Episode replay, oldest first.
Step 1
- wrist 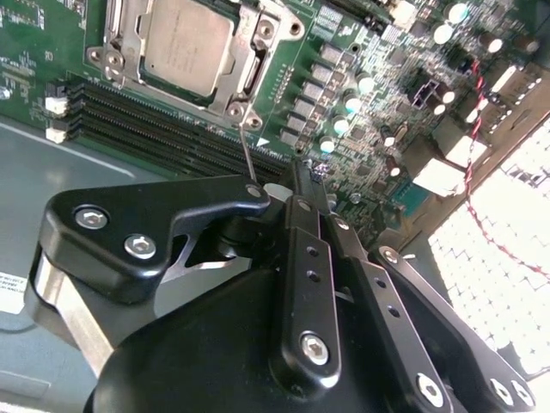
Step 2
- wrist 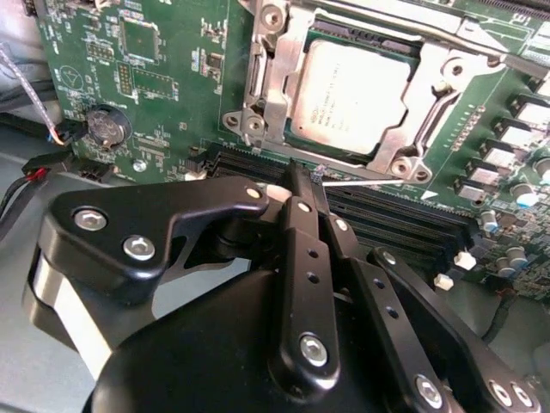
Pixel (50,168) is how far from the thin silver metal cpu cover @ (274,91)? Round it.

about 14 centimeters

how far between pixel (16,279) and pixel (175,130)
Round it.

about 10 centimeters

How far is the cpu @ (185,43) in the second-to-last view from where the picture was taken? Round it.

about 17 centimeters

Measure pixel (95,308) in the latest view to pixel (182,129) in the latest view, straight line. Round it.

about 12 centimeters

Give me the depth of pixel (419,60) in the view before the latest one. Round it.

about 17 centimeters

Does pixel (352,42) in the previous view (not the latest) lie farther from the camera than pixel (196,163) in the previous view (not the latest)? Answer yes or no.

no

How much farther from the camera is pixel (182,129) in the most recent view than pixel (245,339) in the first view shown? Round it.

11 centimeters

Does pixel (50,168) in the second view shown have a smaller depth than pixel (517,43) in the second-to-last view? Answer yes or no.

no

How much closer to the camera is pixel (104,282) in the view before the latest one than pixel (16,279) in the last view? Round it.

9 centimeters

